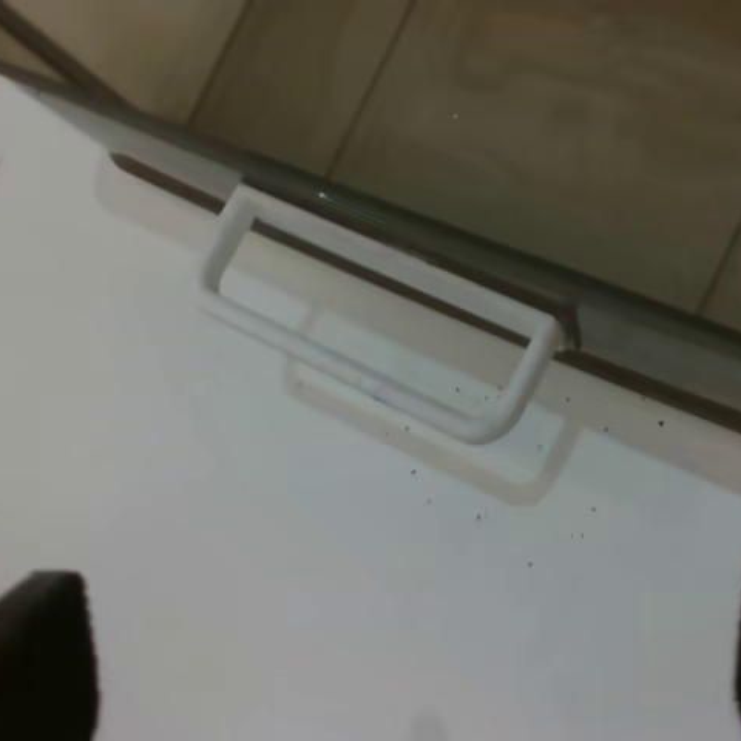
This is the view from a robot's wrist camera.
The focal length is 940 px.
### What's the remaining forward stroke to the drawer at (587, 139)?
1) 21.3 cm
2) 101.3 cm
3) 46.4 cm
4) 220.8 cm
1) 21.3 cm

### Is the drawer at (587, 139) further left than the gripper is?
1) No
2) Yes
1) No

